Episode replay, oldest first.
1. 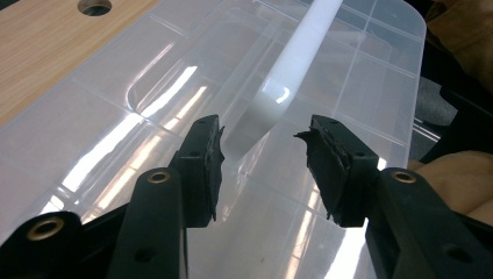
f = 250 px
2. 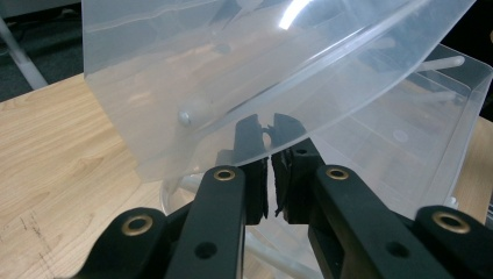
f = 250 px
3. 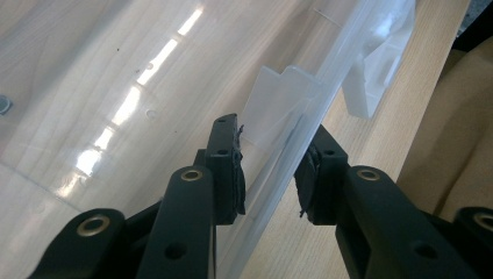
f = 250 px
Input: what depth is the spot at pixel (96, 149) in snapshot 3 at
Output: 15.8 centimeters.
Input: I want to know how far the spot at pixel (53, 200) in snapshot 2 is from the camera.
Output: 28.3 centimeters.
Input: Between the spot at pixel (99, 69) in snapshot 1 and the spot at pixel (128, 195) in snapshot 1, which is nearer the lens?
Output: The spot at pixel (128, 195) in snapshot 1.
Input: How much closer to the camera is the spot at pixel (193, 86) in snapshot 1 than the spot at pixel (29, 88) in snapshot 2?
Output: 90.0 centimeters.
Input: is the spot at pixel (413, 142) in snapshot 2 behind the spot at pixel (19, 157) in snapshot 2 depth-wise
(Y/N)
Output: Y.
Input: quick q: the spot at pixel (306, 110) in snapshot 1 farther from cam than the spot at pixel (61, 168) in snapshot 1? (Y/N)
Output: Y.
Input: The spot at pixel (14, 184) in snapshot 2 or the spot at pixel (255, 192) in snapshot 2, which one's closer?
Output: The spot at pixel (255, 192) in snapshot 2.
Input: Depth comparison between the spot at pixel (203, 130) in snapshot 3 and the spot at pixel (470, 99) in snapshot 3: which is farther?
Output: The spot at pixel (470, 99) in snapshot 3.
